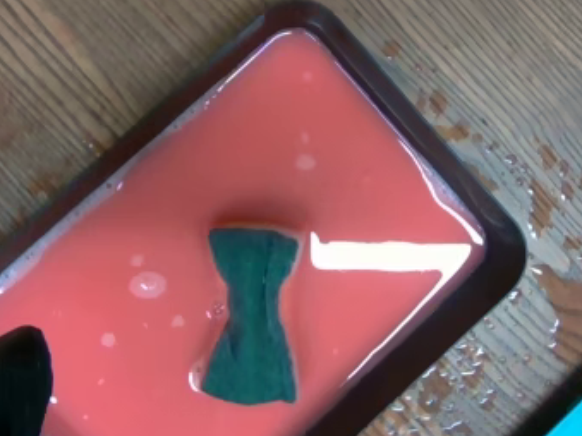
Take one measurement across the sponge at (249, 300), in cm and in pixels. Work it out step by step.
Real size ≈ 9.0 cm
Edges: (248, 404), (250, 229)
Size in the image = √((250 − 248)² + (404 − 229)²) = 175 px
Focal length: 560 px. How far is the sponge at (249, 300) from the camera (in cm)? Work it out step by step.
Depth = focal length × real size ÷ size in the image = 560 × 9.0 ÷ 175 = 28.8 cm
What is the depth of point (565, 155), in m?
0.33
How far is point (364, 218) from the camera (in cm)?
30.9
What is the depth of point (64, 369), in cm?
29.4
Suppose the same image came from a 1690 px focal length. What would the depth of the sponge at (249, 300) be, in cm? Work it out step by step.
Depth = focal length × real size ÷ size in the image = 1690 × 9.0 ÷ 175 = 86.9 cm
